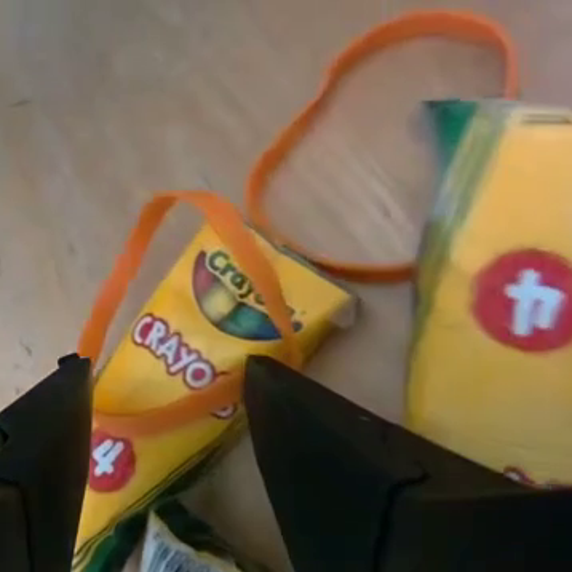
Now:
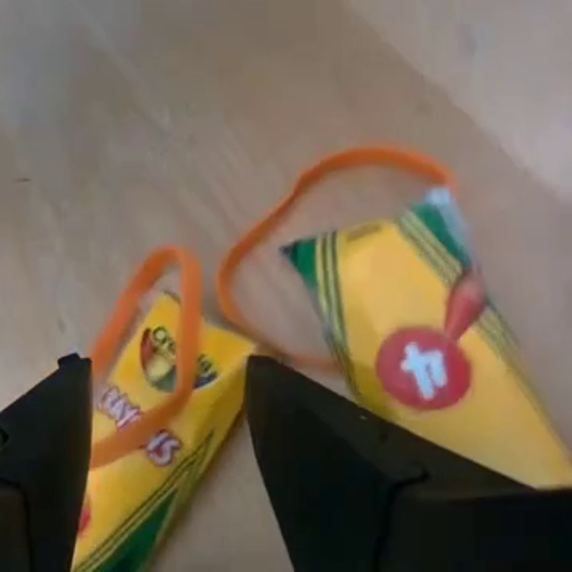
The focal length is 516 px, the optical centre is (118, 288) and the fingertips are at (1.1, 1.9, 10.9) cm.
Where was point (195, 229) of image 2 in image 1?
[217, 136]
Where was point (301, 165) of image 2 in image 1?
[336, 50]
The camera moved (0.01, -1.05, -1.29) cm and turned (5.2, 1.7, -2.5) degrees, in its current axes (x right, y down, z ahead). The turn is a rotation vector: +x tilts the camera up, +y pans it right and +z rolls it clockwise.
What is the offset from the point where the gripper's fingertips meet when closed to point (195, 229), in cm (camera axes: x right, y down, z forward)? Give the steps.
Same point in image 1: (217, 136)
Lens distortion: small
Without the rotation = (217, 136) rotated by (-5.2, -1.7, 2.5) degrees = (205, 190)
Disparity in y = 190 - 229 = -39 px
Pixels from centre = 190 - 288 = -98 px
Depth = (focal length · move down - pixels from centre · move ahead) / disparity = (516 · (-1.05) - (-98) · (-1.29)) / (-39) = (-541.8 - 126.42) / (-39) = -668.22 / (-39) = 17.1 cm
Right of the camera = (x - centre x) · depth / focal length = (195 - 118) · 17.1 / 516 = 2.6 cm
Down from the camera = (y - centre y) · depth / focal length = (229 - 288) · 17.1 / 516 = -2.0 cm
Offset = (right, down, depth) - fingertips = (2.6, -2.0, 17.1) - (1.1, 1.9, 10.9) = (1.5, -3.9, 6.2) cm
Would the fingertips close on that exact spot? no
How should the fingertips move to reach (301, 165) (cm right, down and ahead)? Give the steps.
Same point in image 1: (336, 50)
Lens distortion: small
Without the rotation = (336, 50) rotated by (-5.2, -1.7, 2.5) degrees = (320, 116)
Disparity in y = 116 - 165 = -49 px
Pixels from centre = 116 - 288 = -172 px
Depth = (focal length · move down - pixels from centre · move ahead) / disparity = (516 · (-1.05) - (-172) · (-1.29)) / (-49) = (-541.8 - 221.88) / (-49) = -763.68 / (-49) = 15.6 cm
Right of the camera = (x - centre x) · depth / focal length = (301 - 118) · 15.6 / 516 = 5.5 cm
Down from the camera = (y - centre y) · depth / focal length = (165 - 288) · 15.6 / 516 = -3.7 cm
Offset = (right, down, depth) - fingertips = (5.5, -3.7, 15.6) - (1.1, 1.9, 10.9) = (4.4, -5.6, 4.7) cm
Would the fingertips close on that exact spot? no
